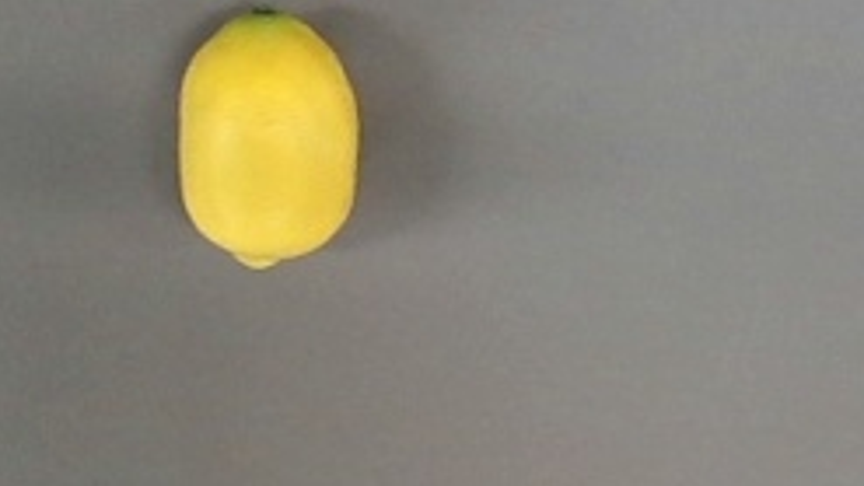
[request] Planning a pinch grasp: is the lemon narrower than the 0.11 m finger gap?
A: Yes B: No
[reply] A
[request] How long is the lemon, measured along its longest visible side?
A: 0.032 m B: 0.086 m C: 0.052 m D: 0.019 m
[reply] B
